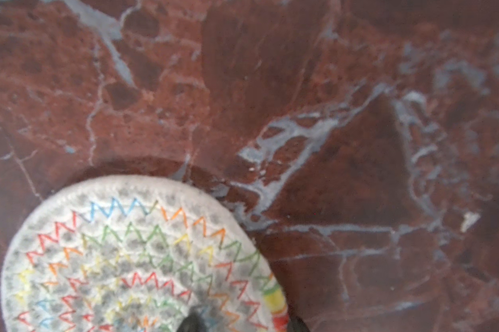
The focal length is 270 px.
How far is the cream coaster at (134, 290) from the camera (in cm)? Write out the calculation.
Physical size ≈ 10.1 cm
Edges: (0, 293), (283, 293)
Apparent size = 283 - 0 = 283 px
Depth = focal length * physical size / apparent size = 270 * 10.1 / 283 = 9.6 cm
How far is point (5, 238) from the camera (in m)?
0.101
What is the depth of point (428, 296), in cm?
9.0
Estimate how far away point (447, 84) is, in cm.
7.4
